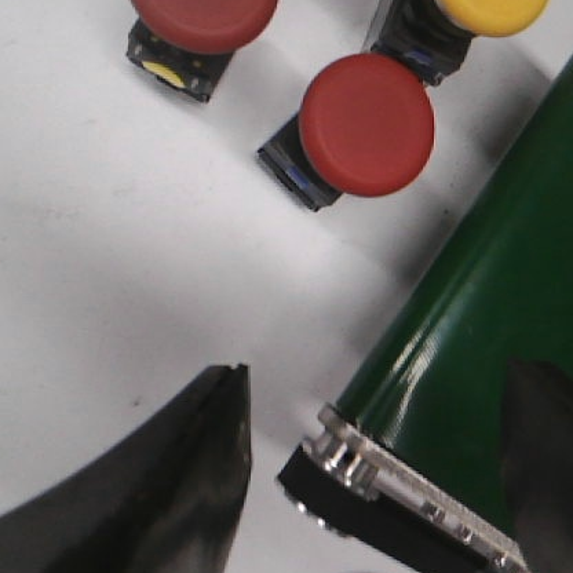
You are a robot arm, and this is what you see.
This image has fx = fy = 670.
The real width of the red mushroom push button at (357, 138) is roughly 37 millimetres.
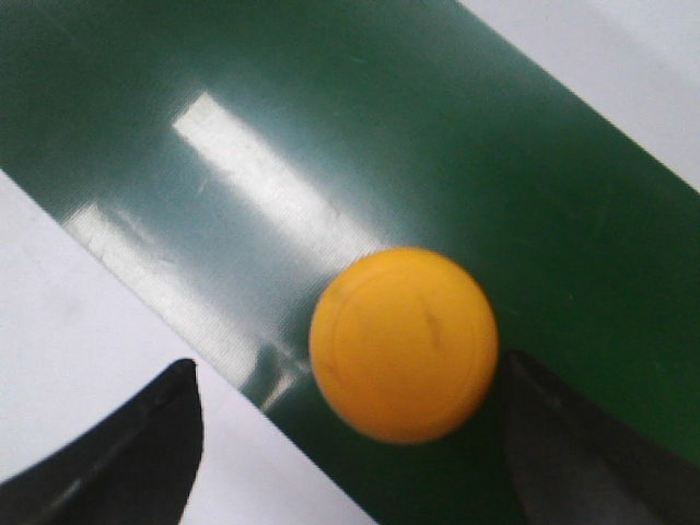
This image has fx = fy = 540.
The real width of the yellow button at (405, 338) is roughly 41 millimetres.
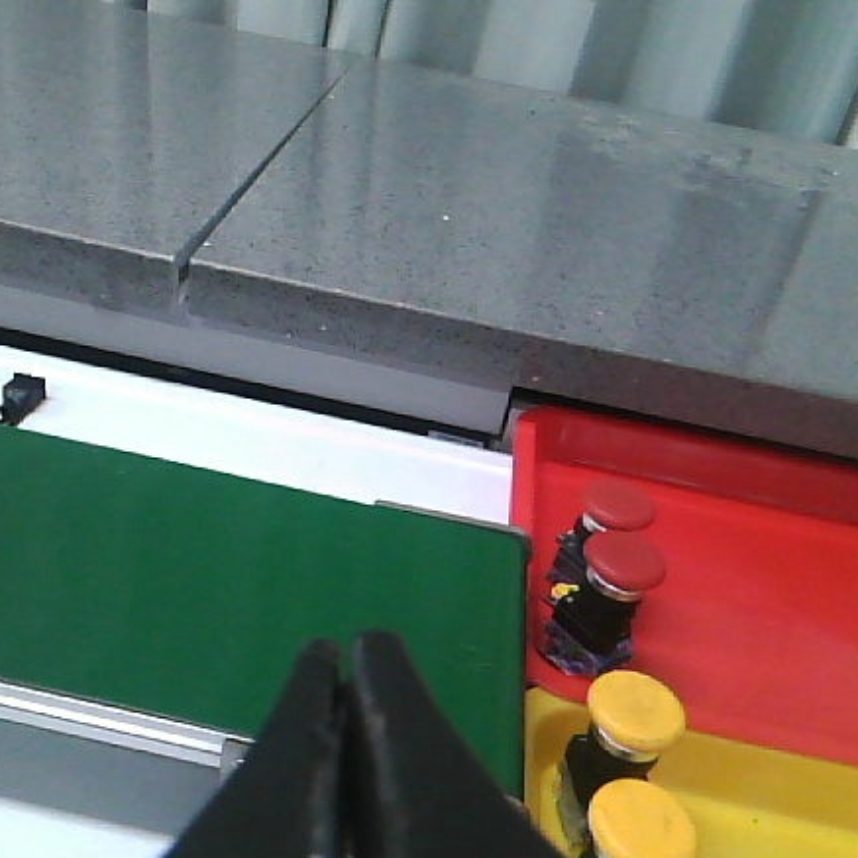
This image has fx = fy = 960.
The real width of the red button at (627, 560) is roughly 35 millimetres.
